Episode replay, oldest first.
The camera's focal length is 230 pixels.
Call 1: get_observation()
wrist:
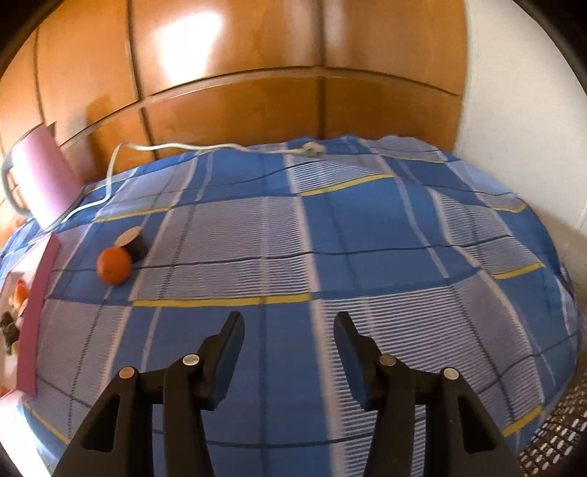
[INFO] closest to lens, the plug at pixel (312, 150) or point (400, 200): point (400, 200)
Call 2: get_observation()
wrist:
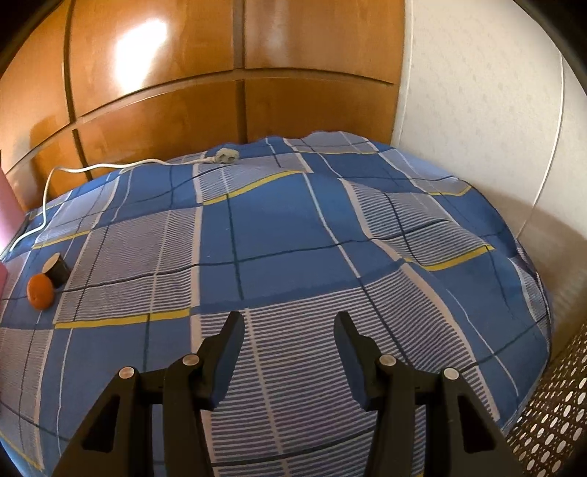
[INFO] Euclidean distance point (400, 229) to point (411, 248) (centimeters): 2.4
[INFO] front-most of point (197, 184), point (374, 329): point (374, 329)
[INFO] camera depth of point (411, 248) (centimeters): 21.4
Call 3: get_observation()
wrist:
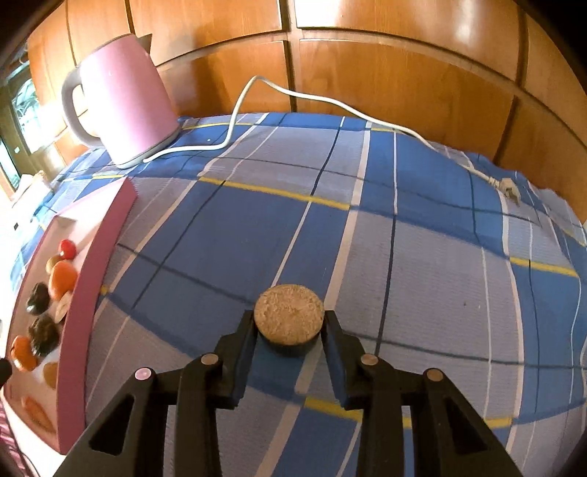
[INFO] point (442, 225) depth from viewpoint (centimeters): 17.5
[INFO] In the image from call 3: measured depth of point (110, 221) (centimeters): 18.0
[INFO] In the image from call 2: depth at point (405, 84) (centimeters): 39.2
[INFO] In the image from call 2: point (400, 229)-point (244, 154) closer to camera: point (400, 229)
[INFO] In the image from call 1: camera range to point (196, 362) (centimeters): 7.1
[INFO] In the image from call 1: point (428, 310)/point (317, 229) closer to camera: point (428, 310)
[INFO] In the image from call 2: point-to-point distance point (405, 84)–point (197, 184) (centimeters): 55.7
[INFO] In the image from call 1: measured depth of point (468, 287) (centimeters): 16.6
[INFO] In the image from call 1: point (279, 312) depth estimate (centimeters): 17.0
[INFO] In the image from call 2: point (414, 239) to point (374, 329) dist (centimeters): 12.1
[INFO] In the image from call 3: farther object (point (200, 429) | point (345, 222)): point (345, 222)
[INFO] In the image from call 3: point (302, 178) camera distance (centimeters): 22.3
